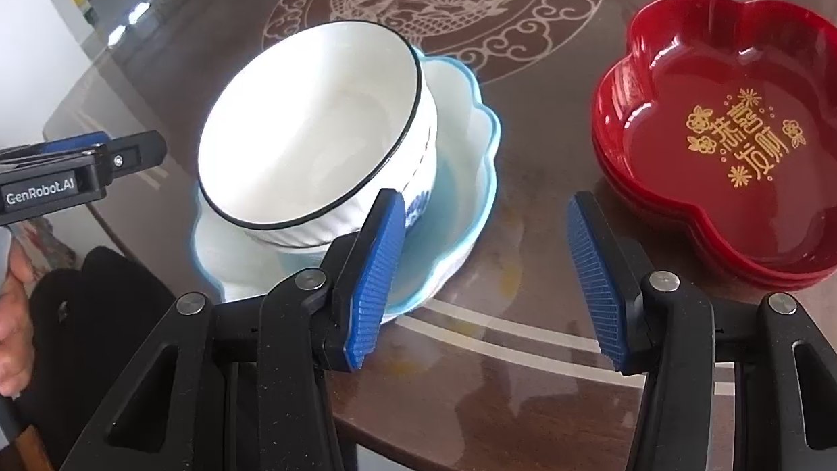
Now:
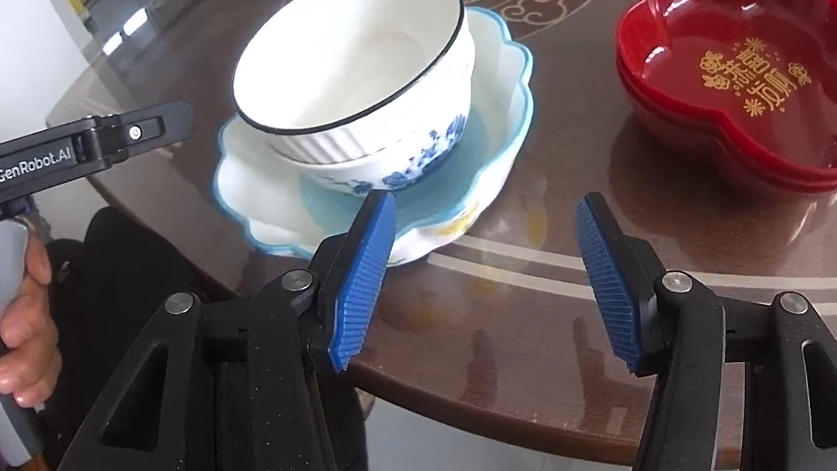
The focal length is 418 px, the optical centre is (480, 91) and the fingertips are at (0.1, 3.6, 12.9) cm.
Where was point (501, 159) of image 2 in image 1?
[467, 233]
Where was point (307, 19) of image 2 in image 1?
[272, 74]
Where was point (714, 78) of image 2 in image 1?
[700, 139]
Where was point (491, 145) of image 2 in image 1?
[460, 209]
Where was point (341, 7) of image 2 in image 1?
[306, 59]
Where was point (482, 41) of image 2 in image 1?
[452, 99]
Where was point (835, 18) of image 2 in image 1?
out of view
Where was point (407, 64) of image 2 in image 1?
[371, 128]
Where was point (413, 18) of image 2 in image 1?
[376, 76]
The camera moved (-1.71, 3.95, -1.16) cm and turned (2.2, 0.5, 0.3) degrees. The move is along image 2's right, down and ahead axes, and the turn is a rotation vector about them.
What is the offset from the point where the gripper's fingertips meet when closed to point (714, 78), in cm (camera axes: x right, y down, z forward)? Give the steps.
Match in image 1: (700, 139)
Lens distortion: too large to triangulate
Depth by eye ≈ 20.9 cm
Right of the camera ≈ 13.2 cm
Down from the camera ≈ -0.8 cm
Offset = (right, down, depth) - fingertips = (13.2, -0.8, 20.9) - (0.1, 3.6, 12.9) = (13.1, -4.4, 8.0) cm
If I closed now, would that point be between the fingertips? no
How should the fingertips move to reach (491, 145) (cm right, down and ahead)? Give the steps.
Match in image 1: (460, 209)
Lens distortion: small
With the camera's turn undone = (460, 209) rotated by (-2.2, -0.5, -0.3) degrees = (457, 227)
Shift in y = 227 - 145 = 82 px
Pixels from centre = 227 - 91 = 136 px
Depth = (focal length · move down - pixels from centre · move ahead) / shift = (418 · 3.95 - 136 · (-1.16)) / 82 = (1651.1 - (-157.76)) / 82 = 1808.86 / 82 = 22.1 cm
Right of the camera = (x - centre x) · depth / focal length = (491 - 480) · 22.1 / 418 = 0.6 cm
Down from the camera = (y - centre y) · depth / focal length = (145 - 91) · 22.1 / 418 = 2.9 cm
Offset = (right, down, depth) - fingertips = (0.6, 2.9, 22.1) - (0.1, 3.6, 12.9) = (0.5, -0.7, 9.2) cm
If I closed now, would that point be between the fingertips? no
